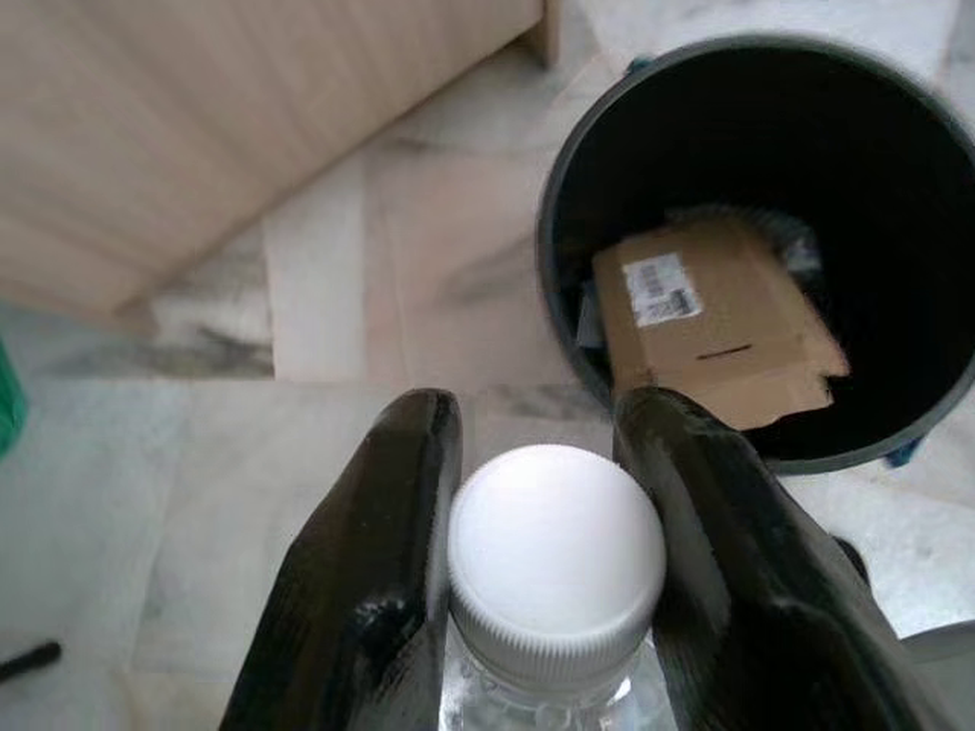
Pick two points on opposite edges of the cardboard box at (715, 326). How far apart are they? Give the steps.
Physical size: about 15.8 cm
Opposite edges: (609, 347), (814, 308)
Apparent size = sqrt((814 - 609)^2 + (347 - 308)^2) = 209 px
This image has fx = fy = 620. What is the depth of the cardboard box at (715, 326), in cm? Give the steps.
Depth = focal length * physical size / apparent size = 620 * 15.8 / 209 = 46.9 cm
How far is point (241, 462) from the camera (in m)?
0.718
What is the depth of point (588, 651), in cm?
6.7
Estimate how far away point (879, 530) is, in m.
0.615
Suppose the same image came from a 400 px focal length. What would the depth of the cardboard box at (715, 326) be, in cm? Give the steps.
Depth = focal length * physical size / apparent size = 400 * 15.8 / 209 = 30.2 cm
